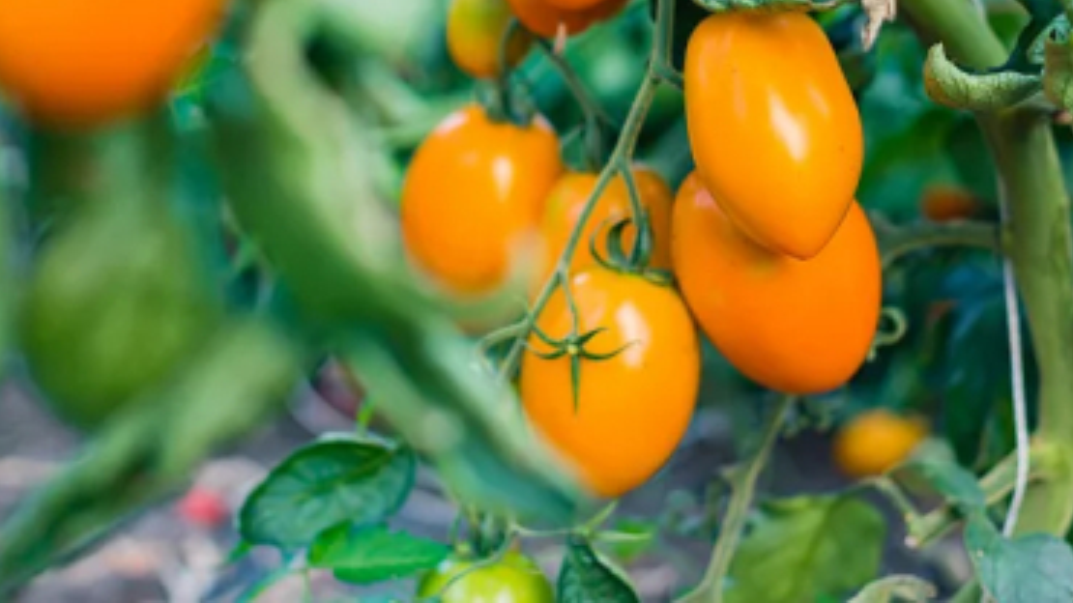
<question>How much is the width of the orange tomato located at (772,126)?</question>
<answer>The true width of the orange tomato located at (772,126) is 0.036 m.</answer>
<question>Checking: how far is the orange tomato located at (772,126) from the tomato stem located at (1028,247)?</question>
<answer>The 3D distance between the orange tomato located at (772,126) and the tomato stem located at (1028,247) comes to 0.191 m.</answer>
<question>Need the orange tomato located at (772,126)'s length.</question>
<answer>The real-world length of the orange tomato located at (772,126) comes to approximately 0.055 m.</answer>
